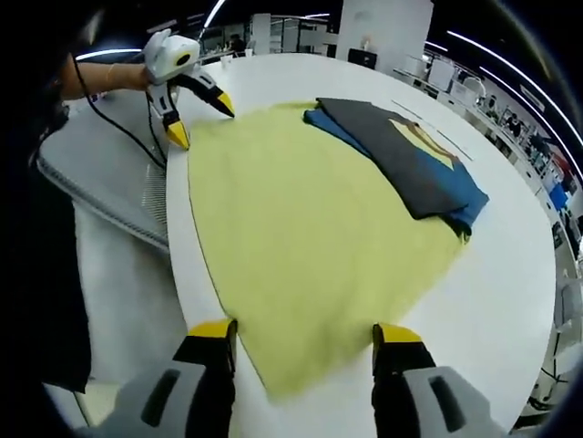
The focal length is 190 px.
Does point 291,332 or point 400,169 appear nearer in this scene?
point 291,332

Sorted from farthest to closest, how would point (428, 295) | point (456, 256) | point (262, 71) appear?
1. point (262, 71)
2. point (456, 256)
3. point (428, 295)

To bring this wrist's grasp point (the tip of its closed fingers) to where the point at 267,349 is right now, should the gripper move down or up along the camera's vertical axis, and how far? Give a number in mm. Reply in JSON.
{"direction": "down", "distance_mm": 19}

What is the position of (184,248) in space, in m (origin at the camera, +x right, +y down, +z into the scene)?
(-0.099, 0.012, 0.141)

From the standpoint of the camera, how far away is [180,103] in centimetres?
34.9

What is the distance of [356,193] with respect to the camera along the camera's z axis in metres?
0.184

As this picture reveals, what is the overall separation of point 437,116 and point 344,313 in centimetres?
70.1

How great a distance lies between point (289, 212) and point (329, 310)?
88mm

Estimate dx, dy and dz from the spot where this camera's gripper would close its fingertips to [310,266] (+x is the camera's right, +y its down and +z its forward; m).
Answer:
(-0.005, -0.031, 0.013)

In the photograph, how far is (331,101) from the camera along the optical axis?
303 millimetres

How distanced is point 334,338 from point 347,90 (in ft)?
1.824

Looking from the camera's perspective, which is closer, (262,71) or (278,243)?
(278,243)

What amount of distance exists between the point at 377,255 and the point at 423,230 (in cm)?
6.6

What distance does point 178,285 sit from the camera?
0.409 feet

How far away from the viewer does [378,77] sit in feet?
2.243

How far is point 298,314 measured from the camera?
121mm

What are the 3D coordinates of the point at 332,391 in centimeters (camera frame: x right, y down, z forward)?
(2.1, 10.2, 9.3)

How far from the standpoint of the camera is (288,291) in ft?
0.424

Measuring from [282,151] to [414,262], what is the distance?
184 millimetres

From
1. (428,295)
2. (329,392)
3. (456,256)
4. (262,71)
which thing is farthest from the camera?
(262,71)

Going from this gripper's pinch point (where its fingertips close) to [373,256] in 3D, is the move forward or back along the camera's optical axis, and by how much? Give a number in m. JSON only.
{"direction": "forward", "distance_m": 0.020}

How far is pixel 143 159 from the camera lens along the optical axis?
187 millimetres

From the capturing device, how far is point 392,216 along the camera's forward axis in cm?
17.2

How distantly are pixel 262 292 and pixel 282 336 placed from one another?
0.033 m

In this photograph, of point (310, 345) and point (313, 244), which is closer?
point (310, 345)

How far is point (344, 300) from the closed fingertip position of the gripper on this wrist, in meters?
0.021

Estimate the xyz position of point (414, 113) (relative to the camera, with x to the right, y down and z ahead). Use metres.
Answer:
(0.311, -0.331, 0.383)
